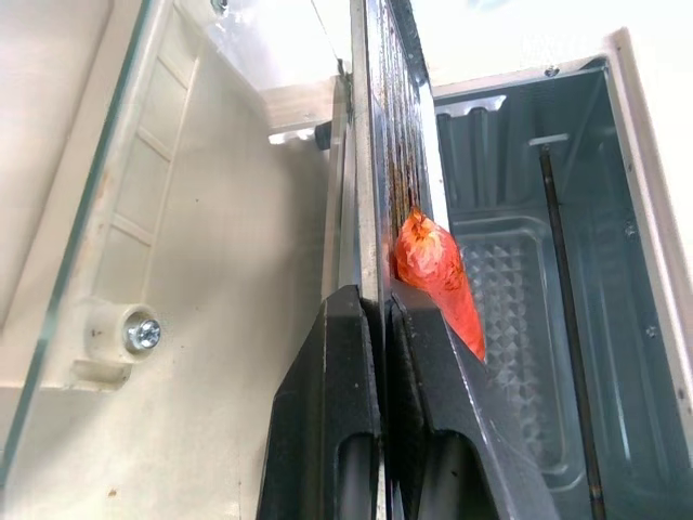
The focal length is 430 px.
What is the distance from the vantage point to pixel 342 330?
72 mm

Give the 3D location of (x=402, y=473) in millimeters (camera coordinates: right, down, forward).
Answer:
(9, 32, 64)

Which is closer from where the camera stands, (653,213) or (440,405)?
(440,405)

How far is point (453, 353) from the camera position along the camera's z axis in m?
0.065

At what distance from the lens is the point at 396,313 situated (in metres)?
0.075

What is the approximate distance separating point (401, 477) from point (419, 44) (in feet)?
0.652

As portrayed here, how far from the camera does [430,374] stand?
0.061m

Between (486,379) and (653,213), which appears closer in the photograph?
(486,379)

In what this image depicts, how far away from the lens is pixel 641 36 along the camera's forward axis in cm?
20.8

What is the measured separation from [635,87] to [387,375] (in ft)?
0.697

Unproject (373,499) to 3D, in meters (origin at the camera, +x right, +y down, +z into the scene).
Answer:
(0.005, 0.035, 0.062)

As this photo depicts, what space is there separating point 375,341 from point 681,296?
0.544 feet

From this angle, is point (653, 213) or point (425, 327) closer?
point (425, 327)

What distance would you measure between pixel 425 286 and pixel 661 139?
16.1 cm

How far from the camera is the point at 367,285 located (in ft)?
0.270

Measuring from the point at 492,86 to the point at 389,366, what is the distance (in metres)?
0.218

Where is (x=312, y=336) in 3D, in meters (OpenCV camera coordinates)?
(-0.005, 0.013, 0.075)

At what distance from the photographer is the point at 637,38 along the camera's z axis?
8.20 inches

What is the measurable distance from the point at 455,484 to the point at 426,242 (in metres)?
0.058

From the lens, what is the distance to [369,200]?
0.298 feet

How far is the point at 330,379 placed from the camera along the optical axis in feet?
0.206
